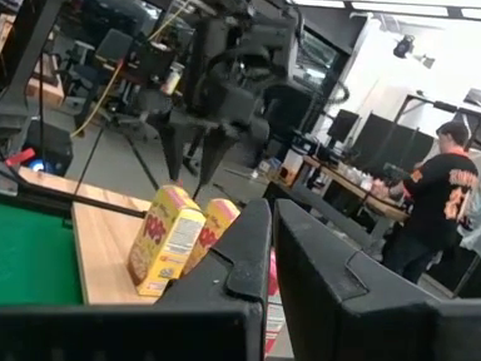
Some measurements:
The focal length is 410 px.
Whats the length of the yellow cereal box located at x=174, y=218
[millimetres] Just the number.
135

